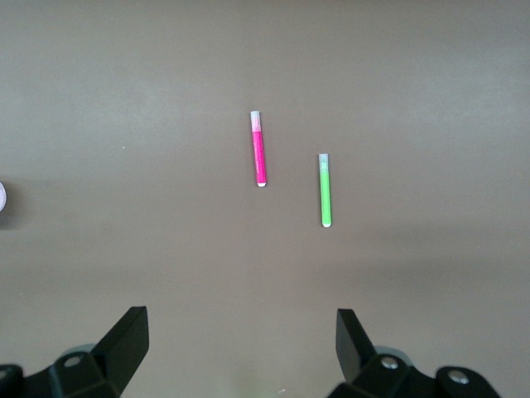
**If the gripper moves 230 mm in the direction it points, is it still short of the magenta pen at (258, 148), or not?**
Yes

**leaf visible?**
No

